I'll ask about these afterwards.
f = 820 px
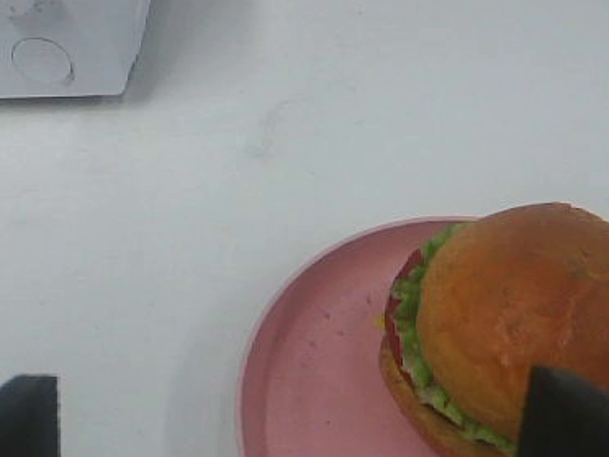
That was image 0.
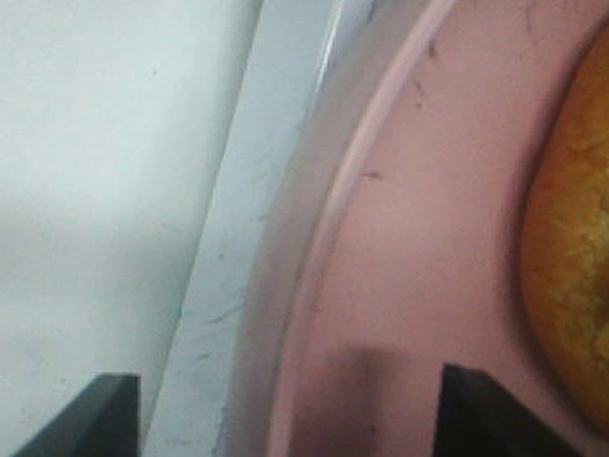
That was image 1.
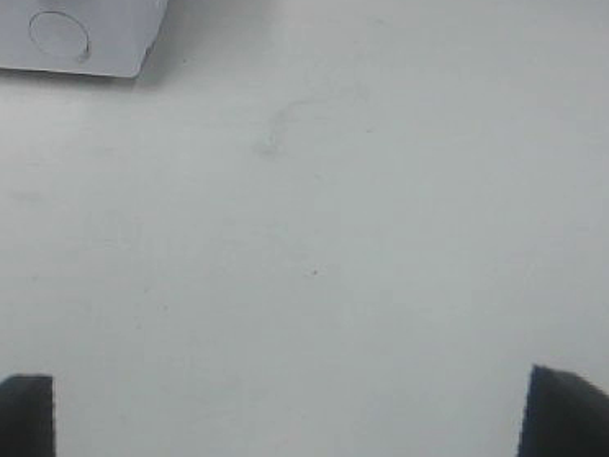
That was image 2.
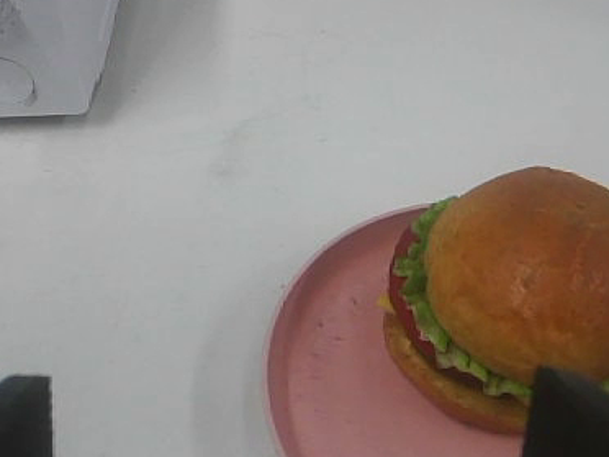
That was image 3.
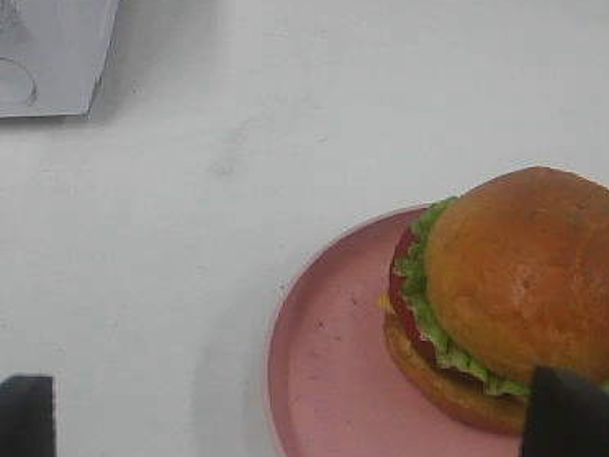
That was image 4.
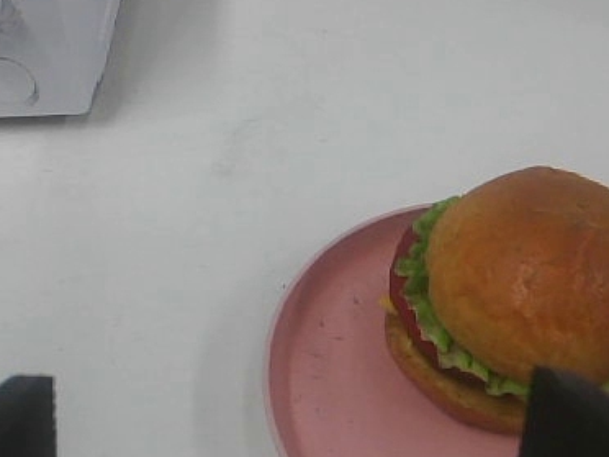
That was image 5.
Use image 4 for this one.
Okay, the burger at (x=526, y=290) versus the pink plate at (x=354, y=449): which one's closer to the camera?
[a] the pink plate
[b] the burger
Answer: [b]
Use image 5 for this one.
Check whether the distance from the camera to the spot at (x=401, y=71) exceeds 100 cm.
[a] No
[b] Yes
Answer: [a]
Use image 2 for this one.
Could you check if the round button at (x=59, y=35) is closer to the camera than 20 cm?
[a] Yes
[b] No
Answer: [b]
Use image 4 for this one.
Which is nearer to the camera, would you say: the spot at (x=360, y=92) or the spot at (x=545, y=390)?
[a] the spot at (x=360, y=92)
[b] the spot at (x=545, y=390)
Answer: [b]
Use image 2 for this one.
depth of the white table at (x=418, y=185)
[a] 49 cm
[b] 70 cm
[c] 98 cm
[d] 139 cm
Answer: [a]
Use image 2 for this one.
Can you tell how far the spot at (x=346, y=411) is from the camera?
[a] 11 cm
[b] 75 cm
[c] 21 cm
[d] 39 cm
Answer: [d]
